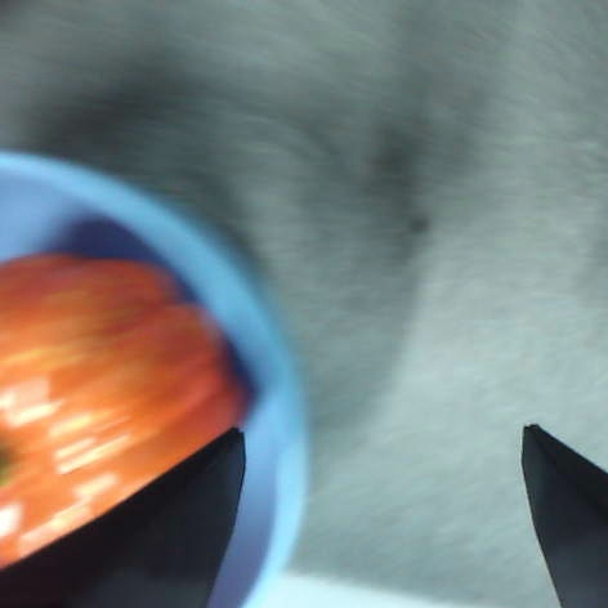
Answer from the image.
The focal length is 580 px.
Query: Seen from the wrist camera, should the robot steer its gripper left or right to retreat from the orange pumpkin at pixel x=97, y=383?
Result: right
Query: In an image editor, if I drag the orange pumpkin at pixel x=97, y=383 horizontally until it overlaps the gripper, which direction, right or left, do I drag?
Result: right
